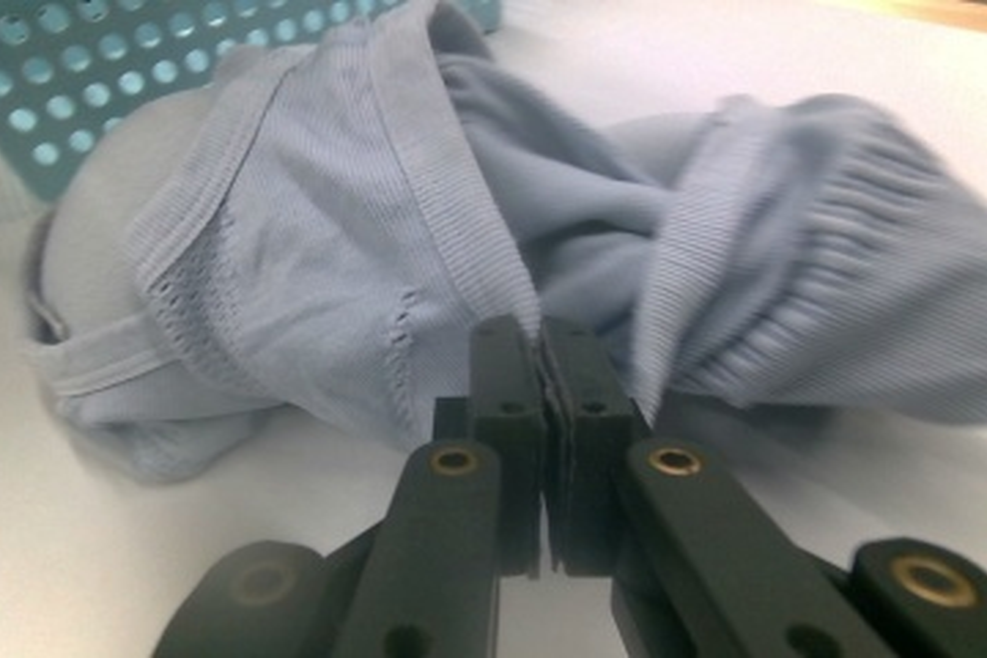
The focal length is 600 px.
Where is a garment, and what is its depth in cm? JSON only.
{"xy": [346, 259], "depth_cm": 10.6}
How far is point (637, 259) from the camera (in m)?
0.120
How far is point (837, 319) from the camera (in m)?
0.110
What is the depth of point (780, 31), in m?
0.310
